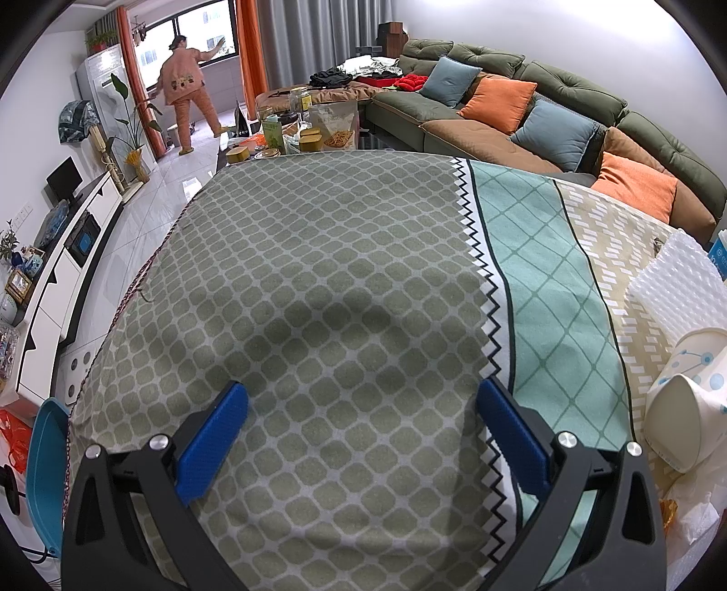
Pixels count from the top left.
What distance separates the spot at pixel (201, 282) from the camera (meters)?
=> 0.14
What depth would a depth sensor at the camera report for the spot at pixel (467, 277) (meters)?
=> 0.14
Is the camera closer to the spot at pixel (160, 393) than to the spot at pixel (383, 63)?
=> yes
If you measured straight from the spot at pixel (201, 282) to the spot at pixel (160, 393) with a ruler, what would you get (meters)?
=> 0.06
Distance of the spot at pixel (285, 388) from camera < 0.2 metres?
=> yes
